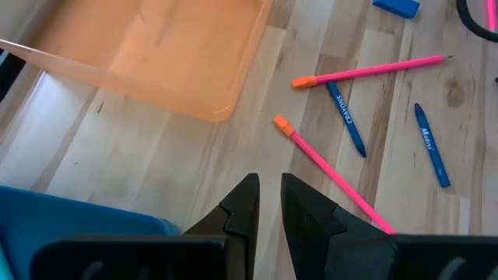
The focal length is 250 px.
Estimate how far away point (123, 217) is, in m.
0.236
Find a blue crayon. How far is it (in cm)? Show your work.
Pixel: (436, 159)
Endpoints: (416, 103), (446, 187)
Apparent span = √((446 - 416)² + (187 - 103)²) = 89 px
Physical span ≈ 8.7 cm
Depth = focal length × physical span / apparent span = 250 × 8.7 / 89 = 24.4 cm
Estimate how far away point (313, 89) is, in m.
0.271
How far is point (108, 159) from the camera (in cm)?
25.3
